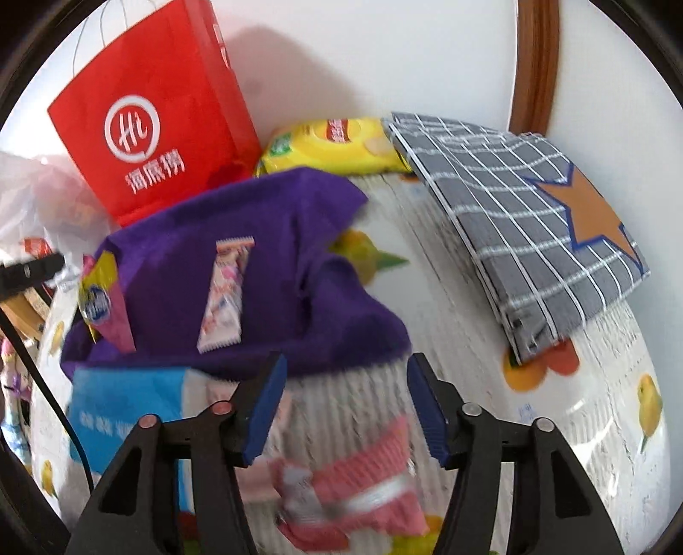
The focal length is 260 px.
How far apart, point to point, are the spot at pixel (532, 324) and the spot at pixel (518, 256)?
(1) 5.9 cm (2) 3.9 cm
1
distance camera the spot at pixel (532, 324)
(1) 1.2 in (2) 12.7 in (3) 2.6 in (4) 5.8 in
4
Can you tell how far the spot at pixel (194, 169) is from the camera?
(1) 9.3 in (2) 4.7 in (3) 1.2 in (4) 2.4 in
1
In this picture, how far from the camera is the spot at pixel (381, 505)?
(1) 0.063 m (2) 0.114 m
2
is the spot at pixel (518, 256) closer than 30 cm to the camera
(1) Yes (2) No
1
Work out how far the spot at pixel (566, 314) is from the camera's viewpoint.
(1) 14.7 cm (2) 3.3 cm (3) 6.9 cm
1
